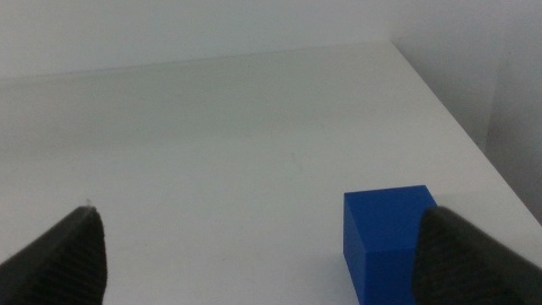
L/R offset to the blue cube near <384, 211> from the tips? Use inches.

From here, 3.1 inches to the right.

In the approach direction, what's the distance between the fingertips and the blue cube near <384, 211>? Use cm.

About 15.2 centimetres, forward only.

